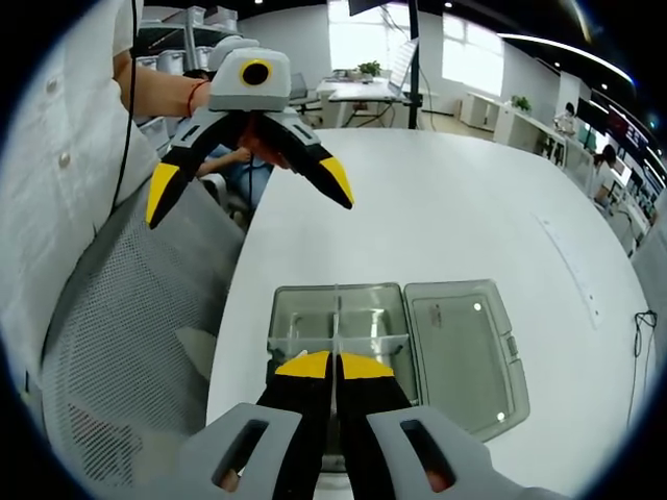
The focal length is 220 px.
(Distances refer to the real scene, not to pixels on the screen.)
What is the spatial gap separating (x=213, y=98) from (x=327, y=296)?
0.219 m

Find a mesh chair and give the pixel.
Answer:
(126, 345)

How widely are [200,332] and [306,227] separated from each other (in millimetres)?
209

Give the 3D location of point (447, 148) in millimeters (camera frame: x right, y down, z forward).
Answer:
(330, -311, 526)

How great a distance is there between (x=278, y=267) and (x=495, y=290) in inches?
10.37

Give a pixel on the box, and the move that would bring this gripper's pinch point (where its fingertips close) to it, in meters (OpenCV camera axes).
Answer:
[303, 314], offset (-0.036, 0.001, 0.104)

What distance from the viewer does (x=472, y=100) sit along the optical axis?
2.787m

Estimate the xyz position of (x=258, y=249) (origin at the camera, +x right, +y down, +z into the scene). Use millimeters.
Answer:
(-106, -8, 300)

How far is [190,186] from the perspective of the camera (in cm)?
24.0

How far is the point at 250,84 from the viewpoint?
0.463 feet

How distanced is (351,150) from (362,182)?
0.548 ft

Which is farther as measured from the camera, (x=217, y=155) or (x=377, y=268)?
(x=217, y=155)

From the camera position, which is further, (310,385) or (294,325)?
(294,325)

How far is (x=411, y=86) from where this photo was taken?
65.8cm

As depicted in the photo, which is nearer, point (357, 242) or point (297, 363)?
point (297, 363)

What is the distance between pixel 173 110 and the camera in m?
0.193

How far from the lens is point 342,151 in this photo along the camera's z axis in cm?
50.5

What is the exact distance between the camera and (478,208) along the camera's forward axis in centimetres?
33.7

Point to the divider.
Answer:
(336, 314)

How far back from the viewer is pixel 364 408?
6.1 cm
